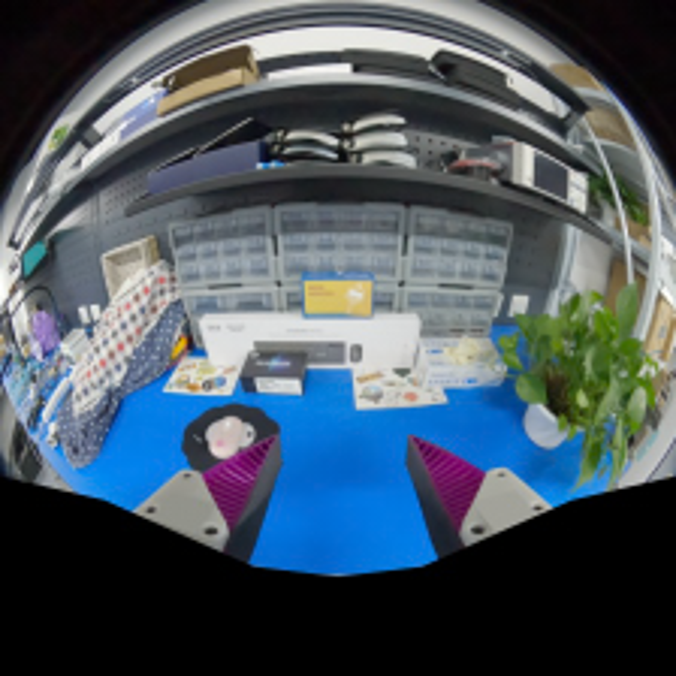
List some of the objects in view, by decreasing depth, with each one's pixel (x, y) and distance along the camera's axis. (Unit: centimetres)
clear plastic drawer cabinet: [442, 312]; 64.9 cm
clear plastic drawer cabinet: [197, 303]; 64.3 cm
sticker sheet: [194, 375]; 63.2 cm
clear plastic drawer cabinet: [384, 294]; 62.3 cm
sticker sheet: [375, 387]; 60.3 cm
small black box: [261, 372]; 57.2 cm
clear plastic drawer cabinet: [227, 248]; 56.8 cm
yellow box: [321, 297]; 56.0 cm
clear plastic drawer cabinet: [463, 248]; 55.7 cm
clear plastic drawer cabinet: [306, 236]; 55.2 cm

